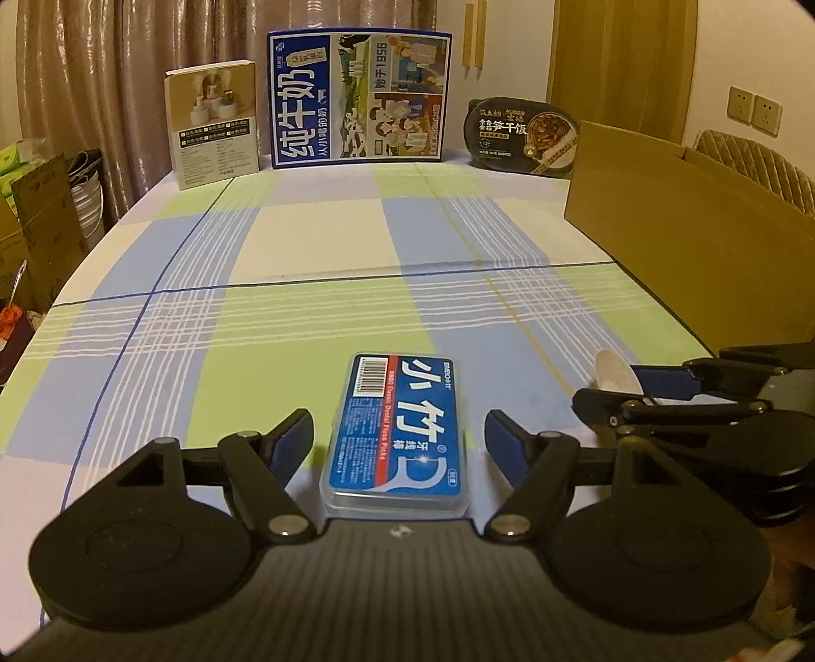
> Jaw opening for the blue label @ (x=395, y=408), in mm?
around 45 mm
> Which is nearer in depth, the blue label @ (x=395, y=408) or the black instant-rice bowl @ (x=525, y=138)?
the blue label
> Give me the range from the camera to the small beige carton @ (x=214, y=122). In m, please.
around 0.445 m
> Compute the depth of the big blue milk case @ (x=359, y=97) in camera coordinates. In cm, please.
around 50.0 cm
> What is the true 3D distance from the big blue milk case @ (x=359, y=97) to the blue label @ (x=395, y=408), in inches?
around 20.4 in
